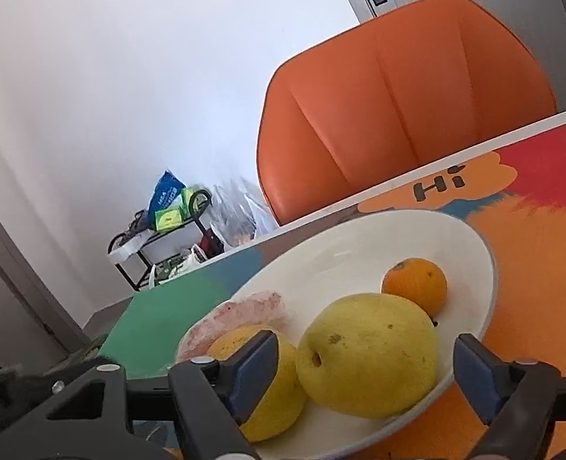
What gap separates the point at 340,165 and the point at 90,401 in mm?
646

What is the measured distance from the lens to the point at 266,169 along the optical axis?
700 millimetres

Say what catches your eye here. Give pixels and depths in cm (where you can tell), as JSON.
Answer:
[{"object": "yellow lemon", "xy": [270, 403]}, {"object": "white plate", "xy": [462, 237], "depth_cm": 24.0}, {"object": "yellow-green pear", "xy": [369, 356], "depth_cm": 17.2}]

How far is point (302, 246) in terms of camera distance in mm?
340

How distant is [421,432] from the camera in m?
0.188

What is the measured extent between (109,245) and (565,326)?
2309 mm

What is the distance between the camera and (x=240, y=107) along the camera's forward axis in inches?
74.27

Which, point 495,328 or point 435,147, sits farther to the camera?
point 435,147

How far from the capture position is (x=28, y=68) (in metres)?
1.983

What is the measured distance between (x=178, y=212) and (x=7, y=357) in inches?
84.76

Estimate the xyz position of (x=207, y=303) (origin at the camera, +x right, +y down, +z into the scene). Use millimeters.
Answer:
(-81, 75, 446)

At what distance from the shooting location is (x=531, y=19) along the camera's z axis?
142.9 cm

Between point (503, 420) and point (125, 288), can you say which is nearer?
point (503, 420)

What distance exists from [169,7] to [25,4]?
0.942 meters

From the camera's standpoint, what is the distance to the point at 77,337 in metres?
2.610

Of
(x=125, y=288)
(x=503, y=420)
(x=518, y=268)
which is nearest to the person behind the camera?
(x=503, y=420)

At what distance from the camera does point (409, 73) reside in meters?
0.635

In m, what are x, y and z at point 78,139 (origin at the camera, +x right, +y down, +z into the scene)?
(-1.127, -0.480, 2.137)
